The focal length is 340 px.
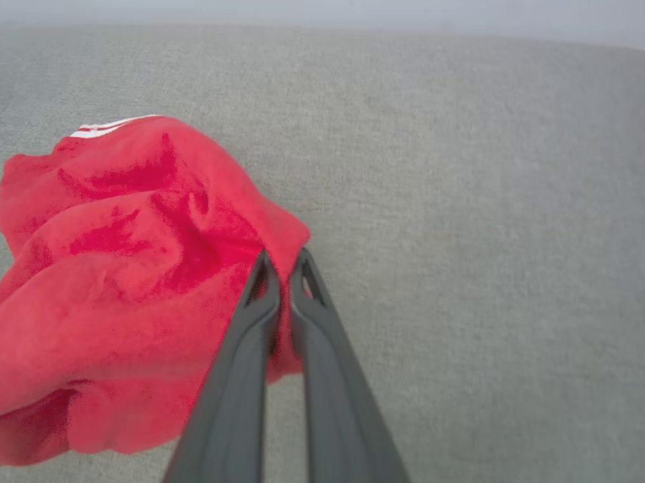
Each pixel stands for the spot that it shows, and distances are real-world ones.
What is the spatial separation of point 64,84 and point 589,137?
0.428 meters

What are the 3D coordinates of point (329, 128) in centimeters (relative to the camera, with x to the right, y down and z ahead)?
(0.5, -8.3, 24.5)

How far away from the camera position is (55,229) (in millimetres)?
132

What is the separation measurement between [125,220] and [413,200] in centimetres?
16.8

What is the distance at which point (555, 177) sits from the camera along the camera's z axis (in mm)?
235

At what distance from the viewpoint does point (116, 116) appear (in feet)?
0.811

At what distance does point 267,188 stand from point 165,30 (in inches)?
9.13

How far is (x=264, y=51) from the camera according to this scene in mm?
287

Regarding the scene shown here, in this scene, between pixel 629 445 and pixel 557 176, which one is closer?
pixel 629 445

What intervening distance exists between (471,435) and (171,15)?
0.583 metres

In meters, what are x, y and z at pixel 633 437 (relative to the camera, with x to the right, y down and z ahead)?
(0.158, 0.100, 0.178)

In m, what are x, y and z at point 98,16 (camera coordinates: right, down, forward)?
(-0.340, -0.346, 0.453)

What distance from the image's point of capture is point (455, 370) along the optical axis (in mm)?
184

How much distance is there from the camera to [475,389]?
181 millimetres

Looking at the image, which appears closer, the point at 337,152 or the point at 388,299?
the point at 388,299

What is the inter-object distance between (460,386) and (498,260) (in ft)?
0.251

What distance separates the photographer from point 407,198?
0.221 m

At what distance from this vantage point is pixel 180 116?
24.8 centimetres

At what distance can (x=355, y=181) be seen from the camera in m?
0.225

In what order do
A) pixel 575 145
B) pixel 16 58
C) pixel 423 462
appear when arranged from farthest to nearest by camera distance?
pixel 16 58 → pixel 575 145 → pixel 423 462

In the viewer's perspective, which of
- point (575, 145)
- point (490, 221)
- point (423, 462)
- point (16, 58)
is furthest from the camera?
point (16, 58)

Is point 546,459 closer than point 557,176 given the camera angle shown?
Yes

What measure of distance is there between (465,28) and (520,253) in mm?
373
